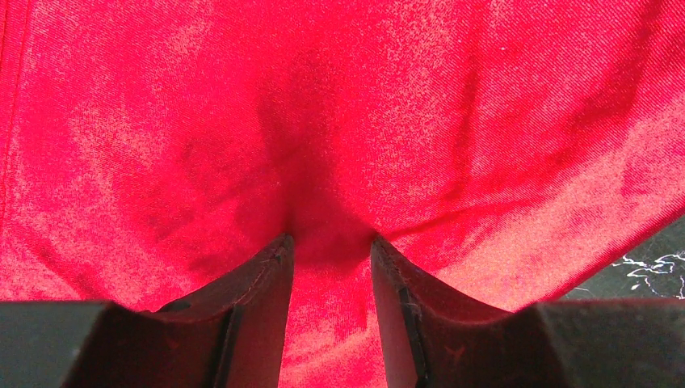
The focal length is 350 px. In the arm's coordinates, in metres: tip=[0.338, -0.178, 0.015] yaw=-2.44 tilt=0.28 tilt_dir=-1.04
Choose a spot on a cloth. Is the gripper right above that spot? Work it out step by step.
Cloth: at (460, 125)
Where the gripper would land: (330, 238)
Error right in the picture ≈ 0.046 m
Error up in the picture ≈ 0.051 m
Picture right, in the arm's axes = (cos(yaw), sin(yaw)) = (cos(-2.44), sin(-2.44)) = (-0.764, -0.645)
Picture up, in the arm's axes = (-sin(yaw), cos(yaw)) = (0.645, -0.764)
Move = error right · picture right + error up · picture up = 0.046 · (-0.764, -0.645) + 0.051 · (0.645, -0.764) = (-0.002, -0.069) m
Target = tip + move = (0.338, -0.178) + (-0.002, -0.069) = (0.336, -0.247) m
Distance to move = √((-0.002)² + (-0.069)²) = 0.069 m
Lined up (within 0.02 m)? 0.069 ≥ 0.02, so no
